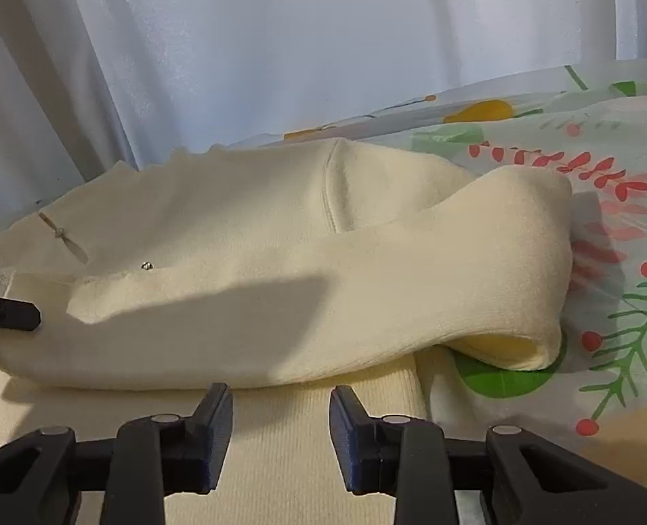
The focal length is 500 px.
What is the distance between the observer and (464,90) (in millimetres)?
444

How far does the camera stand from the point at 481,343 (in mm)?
209

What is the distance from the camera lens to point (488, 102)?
42.0cm

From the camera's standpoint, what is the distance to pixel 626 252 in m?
0.231

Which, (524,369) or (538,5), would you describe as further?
(538,5)

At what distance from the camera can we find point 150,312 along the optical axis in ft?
0.875

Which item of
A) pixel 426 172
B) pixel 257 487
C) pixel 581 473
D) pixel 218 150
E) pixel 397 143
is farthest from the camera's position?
pixel 218 150

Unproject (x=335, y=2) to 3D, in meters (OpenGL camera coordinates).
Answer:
(0.014, 0.232, -0.409)

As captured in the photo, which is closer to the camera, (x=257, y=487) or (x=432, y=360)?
(x=257, y=487)

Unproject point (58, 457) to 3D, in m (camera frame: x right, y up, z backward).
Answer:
(-0.044, -0.033, -0.072)

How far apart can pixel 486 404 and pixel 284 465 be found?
0.088 m

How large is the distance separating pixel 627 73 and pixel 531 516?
45.6cm

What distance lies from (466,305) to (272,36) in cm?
33.5

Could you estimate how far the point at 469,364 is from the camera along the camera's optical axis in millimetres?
218

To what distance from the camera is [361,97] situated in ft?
1.554

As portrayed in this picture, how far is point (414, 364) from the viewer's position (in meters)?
0.214

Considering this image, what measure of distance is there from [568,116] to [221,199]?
26.5 centimetres

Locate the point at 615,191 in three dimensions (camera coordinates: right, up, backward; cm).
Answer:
(17.3, 4.3, -26.1)

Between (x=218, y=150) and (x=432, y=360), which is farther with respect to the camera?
(x=218, y=150)

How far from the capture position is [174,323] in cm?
25.8

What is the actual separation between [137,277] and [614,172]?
0.302 metres

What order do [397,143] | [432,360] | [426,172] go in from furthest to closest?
1. [397,143]
2. [426,172]
3. [432,360]

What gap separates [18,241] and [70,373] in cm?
22.6
